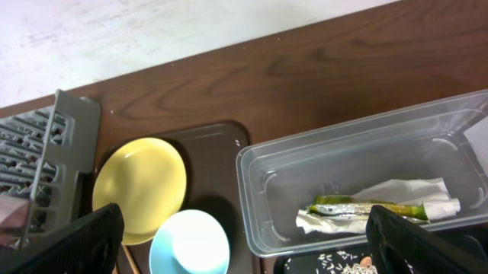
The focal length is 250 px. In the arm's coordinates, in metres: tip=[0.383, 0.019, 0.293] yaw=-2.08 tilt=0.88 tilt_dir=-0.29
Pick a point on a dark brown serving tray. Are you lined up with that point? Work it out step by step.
Dark brown serving tray: pixel (209, 144)
Spot straight below the gripper: (295, 241)
Offset right in the image ≈ -0.141 m
Offset up in the image ≈ 0.162 m
Image right, in the arm's axes = (cos(yaw), sin(yaw)) = (cos(-2.08), sin(-2.08)) = (-0.487, -0.873)
Image up, in the arm's axes = (-sin(yaw), cos(yaw)) = (0.873, -0.487)
Move = offset right × image right + offset up × image up = -0.141 × (-0.487, -0.873) + 0.162 × (0.873, -0.487) = (0.210, 0.044) m
New position = tip + move = (0.383, 0.019) + (0.210, 0.044) = (0.593, 0.063) m
Length of the move = √(0.210² + 0.044²) = 0.215 m
Lined up (within 0.02 m)? 0.215 ≥ 0.02, so no
